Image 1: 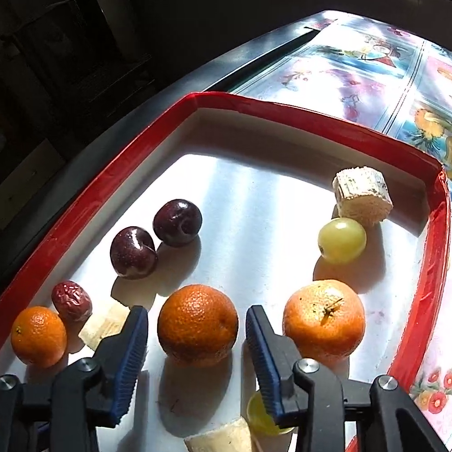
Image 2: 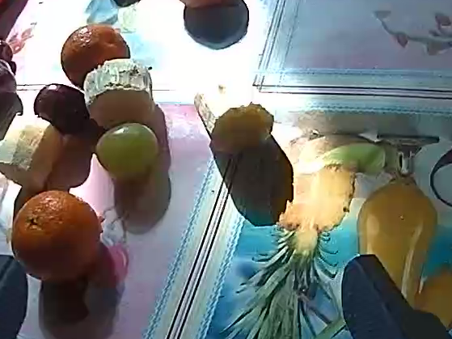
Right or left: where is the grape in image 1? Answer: right
